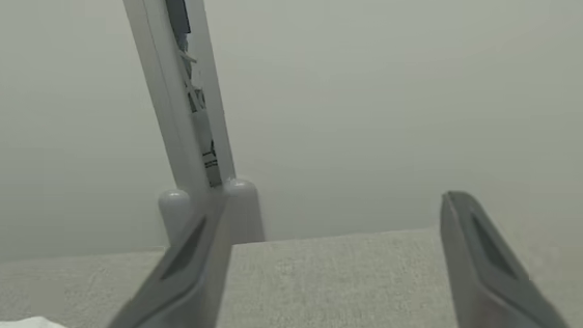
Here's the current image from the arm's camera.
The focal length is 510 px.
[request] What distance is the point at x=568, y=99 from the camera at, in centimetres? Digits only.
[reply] 51.3
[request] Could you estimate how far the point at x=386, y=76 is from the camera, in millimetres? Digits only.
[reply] 500
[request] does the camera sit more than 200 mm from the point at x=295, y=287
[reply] yes
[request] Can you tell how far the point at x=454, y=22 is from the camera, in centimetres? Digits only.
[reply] 47.0
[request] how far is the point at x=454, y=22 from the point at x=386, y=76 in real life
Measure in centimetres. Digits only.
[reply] 8.1
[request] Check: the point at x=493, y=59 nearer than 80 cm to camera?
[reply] yes
